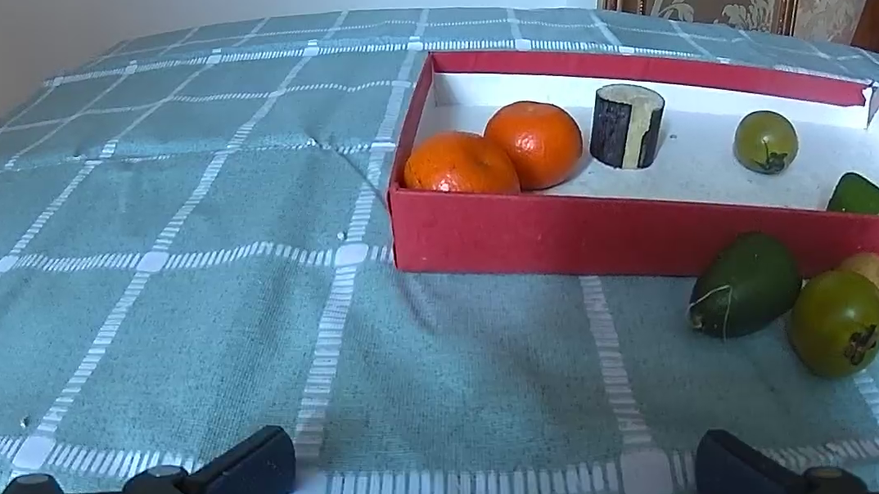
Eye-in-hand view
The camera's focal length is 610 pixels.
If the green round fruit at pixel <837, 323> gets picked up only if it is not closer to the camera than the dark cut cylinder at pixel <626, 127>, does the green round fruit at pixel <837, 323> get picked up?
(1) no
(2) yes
(1) no
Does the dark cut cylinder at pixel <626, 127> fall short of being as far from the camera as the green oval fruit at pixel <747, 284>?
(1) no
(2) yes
(1) no
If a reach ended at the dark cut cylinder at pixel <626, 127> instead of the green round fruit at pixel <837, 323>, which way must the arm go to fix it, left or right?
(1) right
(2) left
(1) right
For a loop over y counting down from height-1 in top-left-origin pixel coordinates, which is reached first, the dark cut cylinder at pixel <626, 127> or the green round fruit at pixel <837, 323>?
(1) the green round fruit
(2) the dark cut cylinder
(1) the green round fruit
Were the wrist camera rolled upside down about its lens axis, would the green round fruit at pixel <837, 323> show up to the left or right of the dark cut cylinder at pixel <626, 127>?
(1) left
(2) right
(1) left
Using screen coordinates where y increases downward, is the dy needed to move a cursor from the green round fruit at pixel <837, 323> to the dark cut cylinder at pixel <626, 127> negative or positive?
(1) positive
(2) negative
(2) negative
